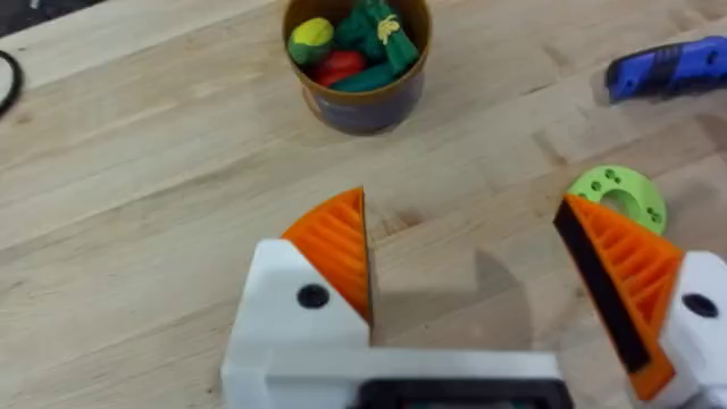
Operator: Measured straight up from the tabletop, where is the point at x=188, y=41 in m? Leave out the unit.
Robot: 0.000
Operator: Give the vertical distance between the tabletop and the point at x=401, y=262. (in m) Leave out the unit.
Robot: 0.083
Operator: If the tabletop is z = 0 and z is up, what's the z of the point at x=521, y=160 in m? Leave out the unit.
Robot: 0.015
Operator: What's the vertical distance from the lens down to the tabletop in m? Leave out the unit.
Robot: 0.437
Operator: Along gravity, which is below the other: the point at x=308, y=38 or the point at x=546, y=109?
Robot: point at x=546, y=109
